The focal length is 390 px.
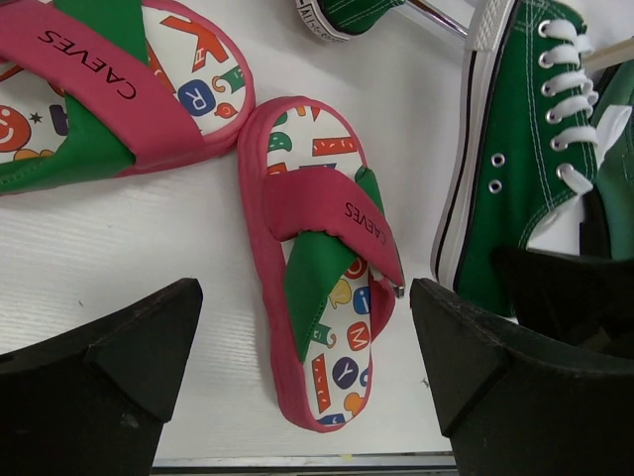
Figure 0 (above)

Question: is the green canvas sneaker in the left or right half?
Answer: Right

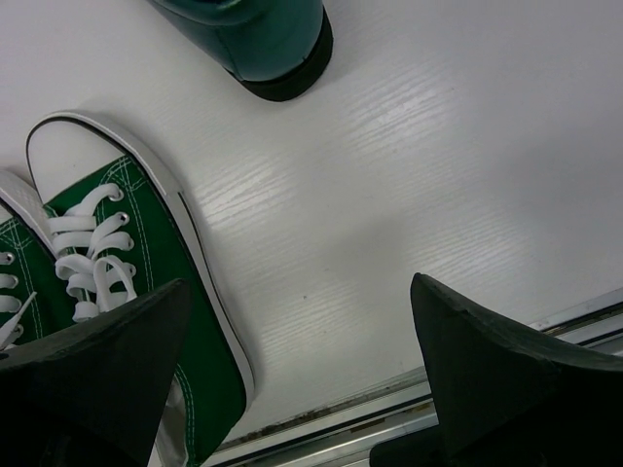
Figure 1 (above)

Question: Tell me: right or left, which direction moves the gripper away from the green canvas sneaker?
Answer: Right

